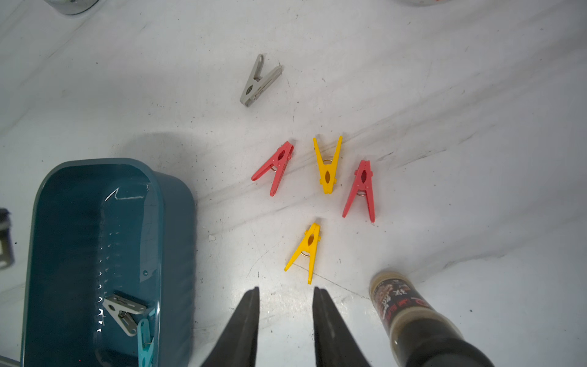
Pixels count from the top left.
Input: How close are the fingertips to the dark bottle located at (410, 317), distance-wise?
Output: 84 mm away.
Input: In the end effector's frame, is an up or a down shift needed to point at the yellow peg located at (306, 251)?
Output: For pointing at the yellow peg located at (306, 251), the required vertical shift in the gripper's frame is down.
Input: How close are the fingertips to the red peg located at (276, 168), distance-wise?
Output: 150 mm away.
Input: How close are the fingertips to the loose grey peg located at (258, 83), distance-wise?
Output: 215 mm away.
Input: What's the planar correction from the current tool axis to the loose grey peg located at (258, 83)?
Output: You'd move 35 mm to the left and 79 mm up.
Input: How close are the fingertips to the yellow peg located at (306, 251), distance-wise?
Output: 112 mm away.
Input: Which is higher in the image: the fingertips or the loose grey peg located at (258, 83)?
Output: The loose grey peg located at (258, 83) is higher in the image.
